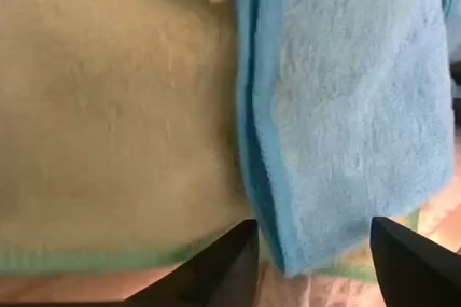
Query: Find the gripper displacement, left-right and up-down in the camera view, that aligns it with the cloth at <346, 111>. No need to be exact.
Result: Right by 0.01 m / up by 0.04 m
Query: What's the depth to the cloth at <346, 111>? No need to be exact.
Result: 0.11 m
